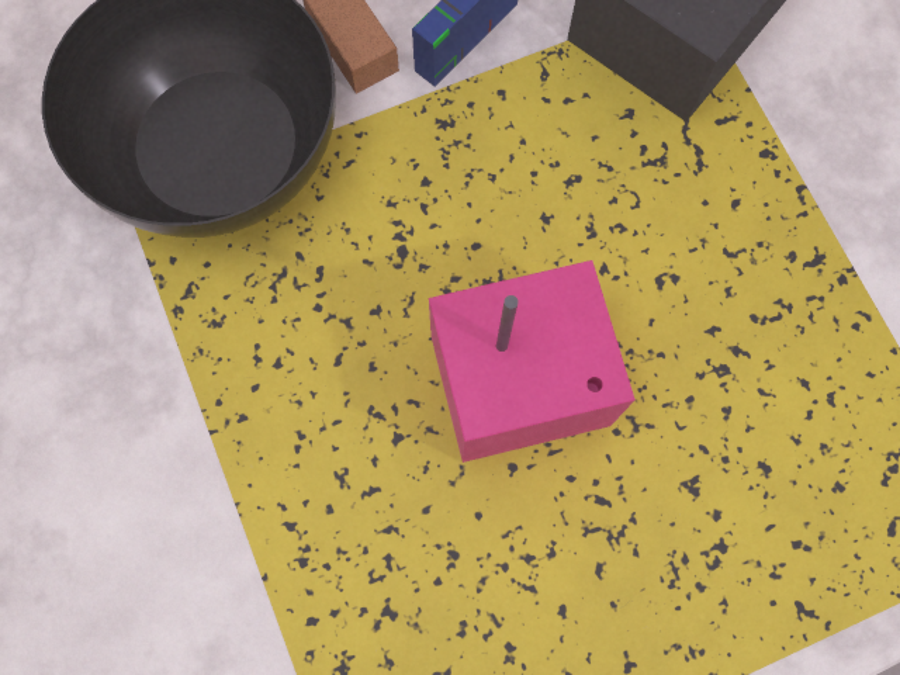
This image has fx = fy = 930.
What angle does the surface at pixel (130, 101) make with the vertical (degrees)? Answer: approx. 45 deg
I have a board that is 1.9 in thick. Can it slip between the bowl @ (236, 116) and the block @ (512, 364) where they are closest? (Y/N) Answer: Y
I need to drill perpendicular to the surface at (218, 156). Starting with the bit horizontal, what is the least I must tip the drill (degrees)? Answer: approx. 90 deg
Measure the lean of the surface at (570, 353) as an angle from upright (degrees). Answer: approx. 90 deg
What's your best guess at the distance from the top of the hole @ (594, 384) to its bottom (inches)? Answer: approx. 0.5 in
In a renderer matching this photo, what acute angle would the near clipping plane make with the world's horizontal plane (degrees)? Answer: approx. 16 deg
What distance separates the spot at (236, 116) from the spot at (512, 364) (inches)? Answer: approx. 8.7 in
